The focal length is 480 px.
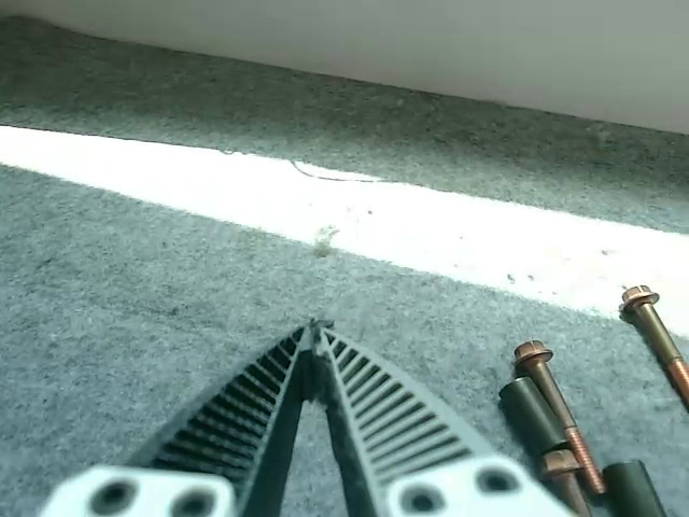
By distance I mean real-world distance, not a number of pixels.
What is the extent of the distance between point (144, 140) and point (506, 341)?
0.976ft

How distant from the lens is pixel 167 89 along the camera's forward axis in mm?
425

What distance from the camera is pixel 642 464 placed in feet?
0.699

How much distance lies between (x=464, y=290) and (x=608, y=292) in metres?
0.089

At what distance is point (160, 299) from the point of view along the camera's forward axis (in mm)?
274

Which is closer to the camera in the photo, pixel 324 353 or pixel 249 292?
pixel 324 353

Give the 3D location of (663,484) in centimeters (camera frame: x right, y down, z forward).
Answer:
(14.6, 10.3, 22.1)

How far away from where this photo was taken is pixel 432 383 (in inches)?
9.75

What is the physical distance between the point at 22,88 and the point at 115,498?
457mm

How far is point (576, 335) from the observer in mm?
274

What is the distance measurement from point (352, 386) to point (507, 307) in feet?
0.681

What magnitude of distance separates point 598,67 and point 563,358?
0.273m

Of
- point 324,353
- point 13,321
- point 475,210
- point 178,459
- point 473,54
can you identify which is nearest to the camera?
point 178,459

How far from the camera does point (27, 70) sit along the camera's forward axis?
0.435 m

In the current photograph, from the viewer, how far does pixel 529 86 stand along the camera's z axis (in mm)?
429

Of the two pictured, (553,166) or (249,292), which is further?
(553,166)

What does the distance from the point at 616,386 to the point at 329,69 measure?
1.165 feet

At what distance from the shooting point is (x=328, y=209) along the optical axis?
333 mm

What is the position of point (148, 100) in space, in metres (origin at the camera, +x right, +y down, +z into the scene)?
(-0.166, -0.133, 0.411)

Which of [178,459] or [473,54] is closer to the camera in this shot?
[178,459]

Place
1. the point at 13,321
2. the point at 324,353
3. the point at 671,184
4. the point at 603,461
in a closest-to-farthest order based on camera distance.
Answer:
the point at 324,353, the point at 603,461, the point at 13,321, the point at 671,184

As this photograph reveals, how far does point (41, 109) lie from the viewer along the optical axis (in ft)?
1.292

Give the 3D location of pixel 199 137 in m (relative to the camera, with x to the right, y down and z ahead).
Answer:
(-0.113, -0.094, 0.381)
